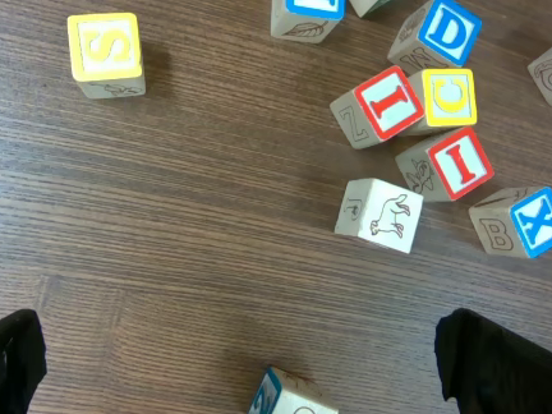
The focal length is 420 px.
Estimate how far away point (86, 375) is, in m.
0.200
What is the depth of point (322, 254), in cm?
22.5
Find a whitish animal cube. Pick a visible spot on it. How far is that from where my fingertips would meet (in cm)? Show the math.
Where the fingertips would meet: at (242, 331), depth ≈ 9.5 cm
Whitish animal cube: at (381, 215), depth ≈ 20.0 cm
Ahead = object depth - fingertip depth = 20.0 - 9.5 = 10.5 cm
Right of the fingertips ≈ 6.6 cm
Down from the fingertips ≈ -1.9 cm
Total distance = √(ahead² + right² + down²) = √(10.5² + 6.6² + (-1.9)²) = 12.5 cm
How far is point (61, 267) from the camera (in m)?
0.201
